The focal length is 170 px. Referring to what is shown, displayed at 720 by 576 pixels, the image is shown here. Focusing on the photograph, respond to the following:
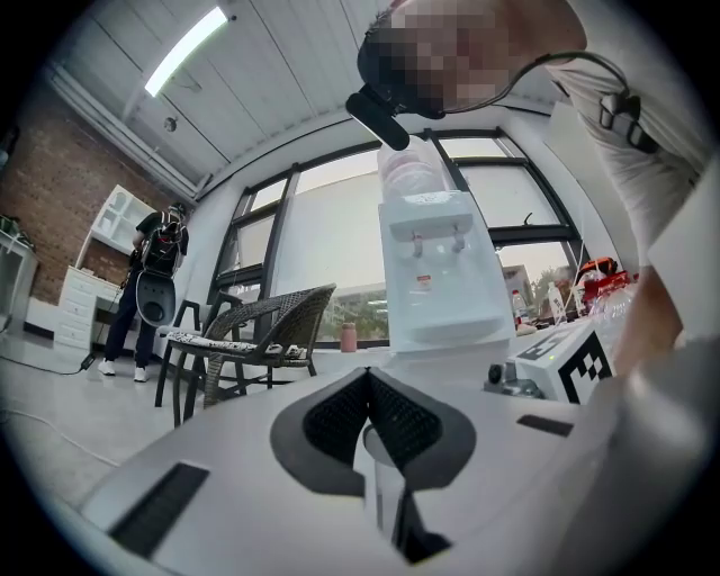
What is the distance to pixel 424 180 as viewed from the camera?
537 mm

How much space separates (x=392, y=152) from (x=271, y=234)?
4.347 feet

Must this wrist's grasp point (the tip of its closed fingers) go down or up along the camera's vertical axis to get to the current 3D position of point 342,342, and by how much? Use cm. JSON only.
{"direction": "down", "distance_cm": 20.7}

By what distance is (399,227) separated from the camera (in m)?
0.46

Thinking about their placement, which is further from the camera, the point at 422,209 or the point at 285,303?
the point at 285,303

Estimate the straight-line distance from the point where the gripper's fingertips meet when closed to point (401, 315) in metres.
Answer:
0.29

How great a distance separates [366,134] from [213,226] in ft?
6.97

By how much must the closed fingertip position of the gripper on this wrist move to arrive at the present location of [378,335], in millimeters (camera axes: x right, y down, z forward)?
(88, 259, 934)

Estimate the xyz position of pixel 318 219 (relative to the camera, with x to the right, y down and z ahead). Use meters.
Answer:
(-0.411, -0.618, 1.489)

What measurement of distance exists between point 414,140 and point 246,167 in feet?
7.78

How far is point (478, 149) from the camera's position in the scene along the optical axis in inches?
52.90

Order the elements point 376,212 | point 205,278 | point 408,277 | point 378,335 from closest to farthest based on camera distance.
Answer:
point 408,277
point 378,335
point 376,212
point 205,278

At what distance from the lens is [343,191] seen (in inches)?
60.14

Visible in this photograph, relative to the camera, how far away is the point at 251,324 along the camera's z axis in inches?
48.61

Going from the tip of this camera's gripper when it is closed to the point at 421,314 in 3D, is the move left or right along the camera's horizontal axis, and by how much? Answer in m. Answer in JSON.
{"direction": "right", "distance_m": 0.131}

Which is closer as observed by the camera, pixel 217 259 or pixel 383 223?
pixel 383 223

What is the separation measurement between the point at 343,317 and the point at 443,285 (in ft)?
2.74

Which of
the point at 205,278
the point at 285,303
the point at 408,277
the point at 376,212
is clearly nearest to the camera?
the point at 408,277

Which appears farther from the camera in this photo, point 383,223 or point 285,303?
point 285,303

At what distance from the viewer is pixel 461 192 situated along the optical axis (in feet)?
1.46

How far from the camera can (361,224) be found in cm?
133.9

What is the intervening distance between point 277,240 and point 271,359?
4.680 feet

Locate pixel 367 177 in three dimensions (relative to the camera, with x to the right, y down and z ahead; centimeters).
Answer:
(4.0, -108.2, 151.1)

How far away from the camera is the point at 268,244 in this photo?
144.5cm

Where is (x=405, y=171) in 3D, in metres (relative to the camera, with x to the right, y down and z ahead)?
(0.162, -0.441, 0.569)

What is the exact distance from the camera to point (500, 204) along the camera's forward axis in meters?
1.05

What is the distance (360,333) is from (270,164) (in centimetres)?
239.4
